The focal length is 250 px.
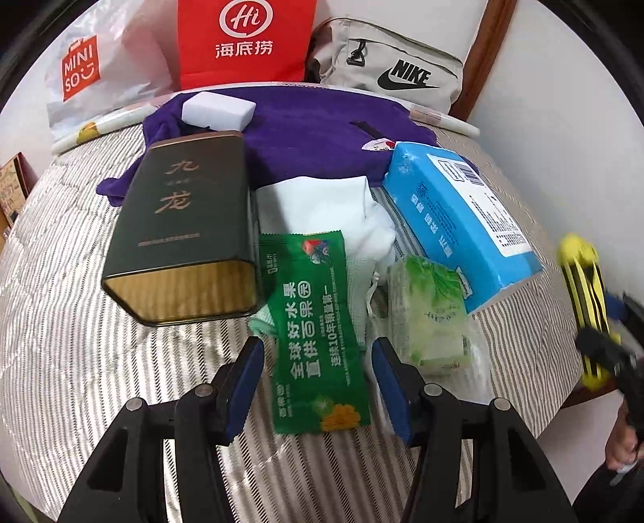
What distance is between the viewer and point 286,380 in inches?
5.02

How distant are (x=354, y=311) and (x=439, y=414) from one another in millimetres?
92

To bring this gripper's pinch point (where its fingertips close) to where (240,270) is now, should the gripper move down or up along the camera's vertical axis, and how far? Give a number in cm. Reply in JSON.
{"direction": "up", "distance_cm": 3.9}

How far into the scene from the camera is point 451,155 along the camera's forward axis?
0.662 feet

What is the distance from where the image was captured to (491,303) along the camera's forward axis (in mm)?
162

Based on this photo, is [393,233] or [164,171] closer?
[164,171]

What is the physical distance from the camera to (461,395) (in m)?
0.144

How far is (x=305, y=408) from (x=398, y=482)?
0.081m

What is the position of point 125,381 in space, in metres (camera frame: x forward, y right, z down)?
(0.110, -0.121, 0.064)

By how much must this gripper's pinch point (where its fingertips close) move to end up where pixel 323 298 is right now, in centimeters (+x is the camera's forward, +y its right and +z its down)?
(1.7, 0.3, -2.4)

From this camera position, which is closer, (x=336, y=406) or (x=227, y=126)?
(x=336, y=406)

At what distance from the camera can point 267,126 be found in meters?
0.263

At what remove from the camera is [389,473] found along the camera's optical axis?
4.41 inches

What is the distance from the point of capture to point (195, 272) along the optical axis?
97mm

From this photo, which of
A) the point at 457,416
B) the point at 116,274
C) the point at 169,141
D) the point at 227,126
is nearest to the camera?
the point at 457,416

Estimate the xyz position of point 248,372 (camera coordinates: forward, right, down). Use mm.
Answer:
(92, -28, 37)

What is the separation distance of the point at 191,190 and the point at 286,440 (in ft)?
0.477

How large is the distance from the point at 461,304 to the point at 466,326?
0.053 ft

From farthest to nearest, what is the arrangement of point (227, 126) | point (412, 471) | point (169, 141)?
point (227, 126) → point (169, 141) → point (412, 471)

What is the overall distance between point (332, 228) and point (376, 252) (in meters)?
0.034

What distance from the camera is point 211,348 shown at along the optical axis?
13.5cm

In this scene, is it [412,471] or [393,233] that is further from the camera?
[393,233]

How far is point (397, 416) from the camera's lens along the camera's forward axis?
0.075 m

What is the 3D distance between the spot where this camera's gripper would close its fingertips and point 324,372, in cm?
1.7

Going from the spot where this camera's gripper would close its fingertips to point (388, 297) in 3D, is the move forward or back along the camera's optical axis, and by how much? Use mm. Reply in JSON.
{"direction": "forward", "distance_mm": 25}

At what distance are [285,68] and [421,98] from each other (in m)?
0.269

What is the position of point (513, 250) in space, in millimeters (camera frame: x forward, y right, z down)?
(143, 148, -22)
